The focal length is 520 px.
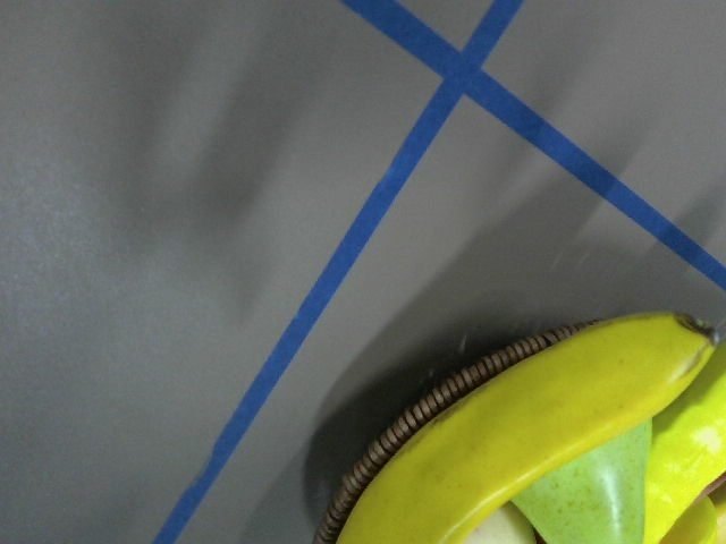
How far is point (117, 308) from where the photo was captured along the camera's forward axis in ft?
0.591

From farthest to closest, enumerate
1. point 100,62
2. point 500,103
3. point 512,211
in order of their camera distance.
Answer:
point 512,211, point 500,103, point 100,62

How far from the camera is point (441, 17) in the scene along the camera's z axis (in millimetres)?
171

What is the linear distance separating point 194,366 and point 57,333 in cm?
4.9

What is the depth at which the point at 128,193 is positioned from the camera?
0.164m

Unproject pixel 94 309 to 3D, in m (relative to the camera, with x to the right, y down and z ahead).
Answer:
(-0.091, 0.014, 0.178)

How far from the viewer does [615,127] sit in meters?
0.218

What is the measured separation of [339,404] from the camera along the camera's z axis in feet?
0.783

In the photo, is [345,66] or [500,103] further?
[500,103]

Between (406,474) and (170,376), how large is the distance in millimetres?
96

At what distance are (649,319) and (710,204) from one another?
12.8cm

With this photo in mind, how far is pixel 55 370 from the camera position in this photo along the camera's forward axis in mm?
183

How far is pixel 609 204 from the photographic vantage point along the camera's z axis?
0.238 m

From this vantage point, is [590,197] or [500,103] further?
[590,197]

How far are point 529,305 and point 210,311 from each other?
14.8 cm

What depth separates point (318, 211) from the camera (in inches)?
7.45

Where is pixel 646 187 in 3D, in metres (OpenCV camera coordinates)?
(0.130, -0.038, 0.241)

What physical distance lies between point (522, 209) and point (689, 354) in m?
0.085

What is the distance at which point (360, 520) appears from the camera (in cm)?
19.1

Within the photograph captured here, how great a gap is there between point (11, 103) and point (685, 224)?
0.941 ft

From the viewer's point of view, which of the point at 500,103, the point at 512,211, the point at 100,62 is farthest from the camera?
the point at 512,211

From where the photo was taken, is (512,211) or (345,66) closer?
(345,66)

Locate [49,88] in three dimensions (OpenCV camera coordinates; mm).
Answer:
(-86, -50, 143)
